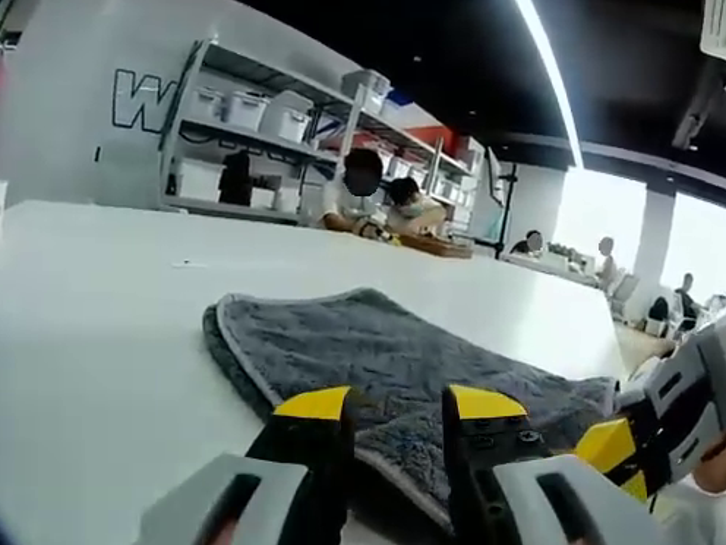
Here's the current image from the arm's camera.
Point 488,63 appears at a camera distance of 106.5 in.
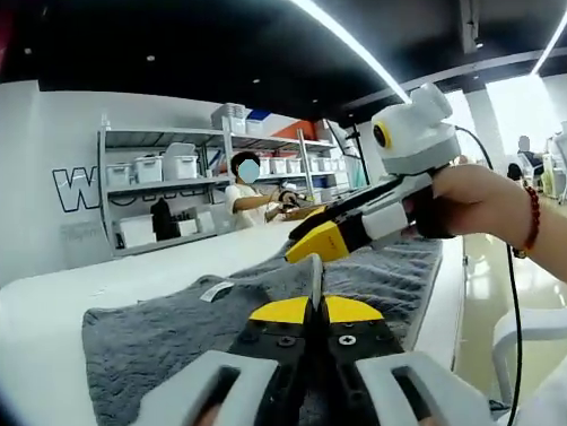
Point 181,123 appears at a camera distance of 115.6 in.
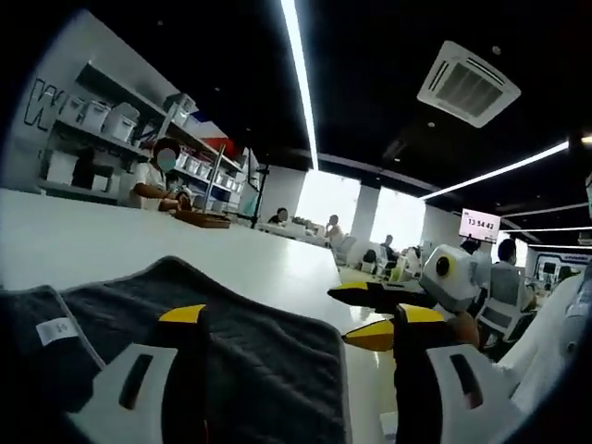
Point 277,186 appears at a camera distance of 225.0 in.
